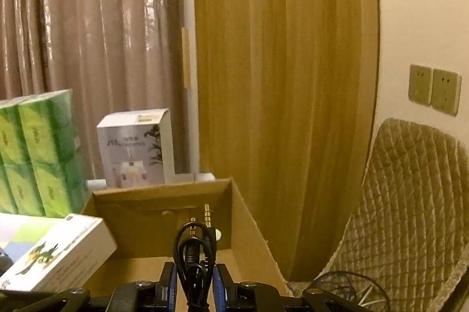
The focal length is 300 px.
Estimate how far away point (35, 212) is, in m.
0.619
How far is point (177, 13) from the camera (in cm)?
128.8
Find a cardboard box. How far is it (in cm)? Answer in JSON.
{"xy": [135, 141], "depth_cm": 58.5}
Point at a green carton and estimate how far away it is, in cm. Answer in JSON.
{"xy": [48, 126], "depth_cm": 51.3}
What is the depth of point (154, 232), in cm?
46.7
